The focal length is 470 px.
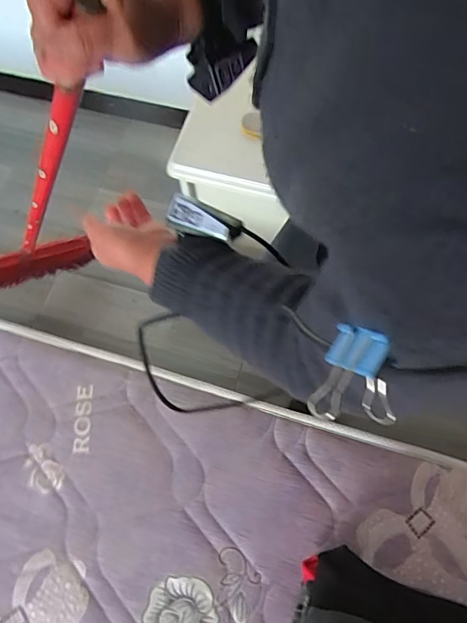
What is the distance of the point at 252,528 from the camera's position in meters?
0.700

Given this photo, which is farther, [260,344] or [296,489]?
[296,489]

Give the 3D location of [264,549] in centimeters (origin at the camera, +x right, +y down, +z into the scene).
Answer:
(4.5, 34.4, 68.9)

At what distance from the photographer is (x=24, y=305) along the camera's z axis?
1.273 m

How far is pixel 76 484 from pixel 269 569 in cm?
31.5

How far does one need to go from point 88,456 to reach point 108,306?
0.828 metres

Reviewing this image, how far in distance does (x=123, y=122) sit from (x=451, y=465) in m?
1.353

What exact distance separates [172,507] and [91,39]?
62.2 centimetres

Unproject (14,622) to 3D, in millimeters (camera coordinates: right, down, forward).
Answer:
(-307, 437, 667)

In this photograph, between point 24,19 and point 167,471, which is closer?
point 167,471

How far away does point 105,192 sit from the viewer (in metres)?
1.533

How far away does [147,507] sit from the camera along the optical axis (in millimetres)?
716

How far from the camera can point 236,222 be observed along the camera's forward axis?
44.2 centimetres

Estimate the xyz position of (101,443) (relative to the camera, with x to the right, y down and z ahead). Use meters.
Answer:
(-0.210, 0.210, 0.755)

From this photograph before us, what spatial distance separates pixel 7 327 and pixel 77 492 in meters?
0.319

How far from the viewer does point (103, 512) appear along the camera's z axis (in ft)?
2.345

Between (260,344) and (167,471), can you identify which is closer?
(260,344)

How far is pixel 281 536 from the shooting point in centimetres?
69.3

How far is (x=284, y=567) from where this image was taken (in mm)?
679

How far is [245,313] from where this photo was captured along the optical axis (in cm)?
36.0

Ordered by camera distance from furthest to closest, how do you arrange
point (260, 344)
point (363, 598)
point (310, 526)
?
point (310, 526)
point (363, 598)
point (260, 344)

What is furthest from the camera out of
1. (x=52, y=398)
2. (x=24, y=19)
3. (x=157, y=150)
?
(x=24, y=19)

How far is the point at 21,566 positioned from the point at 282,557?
382 mm
